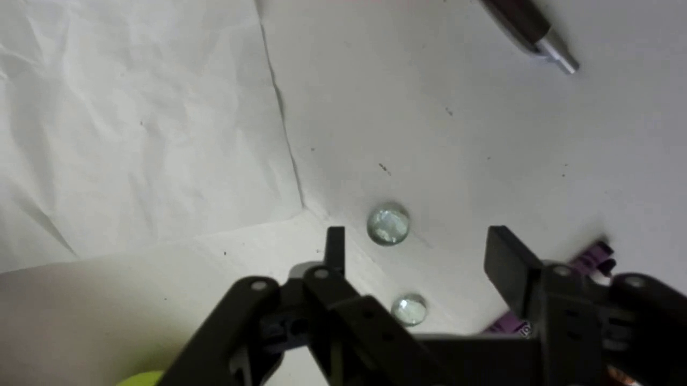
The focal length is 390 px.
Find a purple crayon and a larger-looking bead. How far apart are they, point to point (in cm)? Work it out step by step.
Purple crayon: pixel (591, 257), depth ≈ 20.3 cm
Larger-looking bead: pixel (388, 223), depth ≈ 19.3 cm
Offset across the image ≈ 10.7 cm
Depth offset = 20.3 - 19.3 = 1.0 cm
Distance = √(offset across the image² + depth offset²) = √(10.7² + 1.0²) = 10.7 cm
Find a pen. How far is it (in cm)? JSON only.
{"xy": [529, 26], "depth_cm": 15.6}
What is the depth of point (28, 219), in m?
0.175
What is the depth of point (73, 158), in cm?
16.9
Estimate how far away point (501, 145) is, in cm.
18.2
